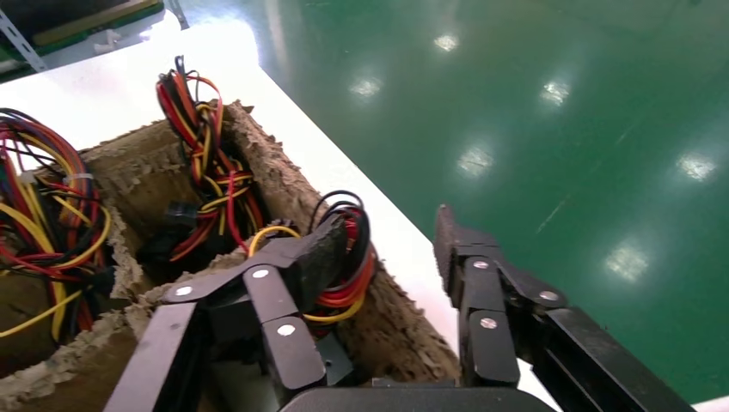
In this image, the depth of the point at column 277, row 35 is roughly 6.8 feet.
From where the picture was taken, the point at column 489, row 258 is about 0.4 feet away.
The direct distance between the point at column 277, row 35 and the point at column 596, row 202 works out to 5.9 feet.
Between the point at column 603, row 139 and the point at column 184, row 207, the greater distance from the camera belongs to the point at column 603, row 139.
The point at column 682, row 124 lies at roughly 4.9 feet from the camera.
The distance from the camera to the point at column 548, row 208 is 4.3 feet.
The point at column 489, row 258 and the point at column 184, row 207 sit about 0.6 feet from each other.
